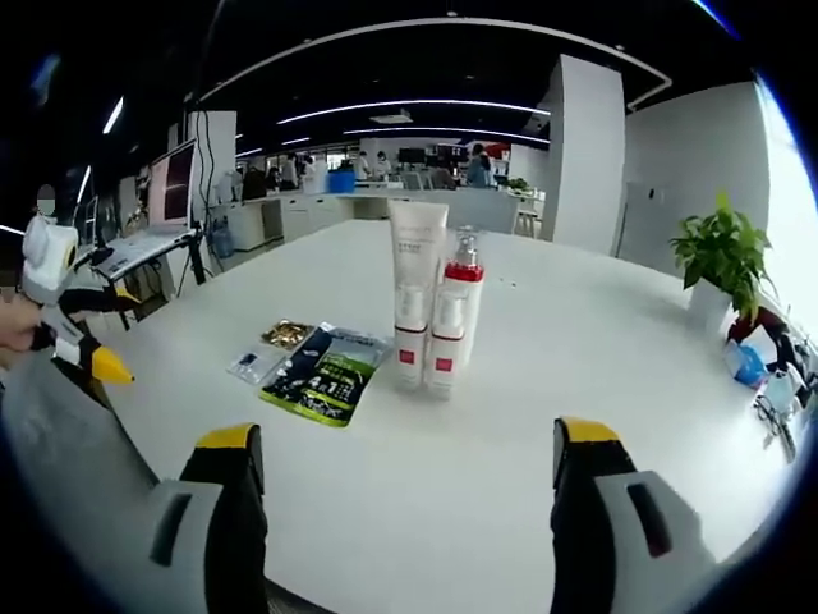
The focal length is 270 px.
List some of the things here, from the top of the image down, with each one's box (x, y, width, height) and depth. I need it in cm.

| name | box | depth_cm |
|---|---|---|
| blue box | [327, 170, 28, 23] | 266.5 |
| green potted plant | [507, 178, 22, 14] | 472.5 |
| red and white bottle | [442, 226, 42, 141] | 25.4 |
| red and white bottle | [395, 285, 33, 105] | 23.9 |
| red and white bottle | [424, 290, 41, 108] | 24.3 |
| gold foil packet | [261, 320, 53, 30] | 36.6 |
| black green snack packet | [259, 322, 131, 105] | 28.6 |
| clear plastic packet | [228, 343, 61, 42] | 30.9 |

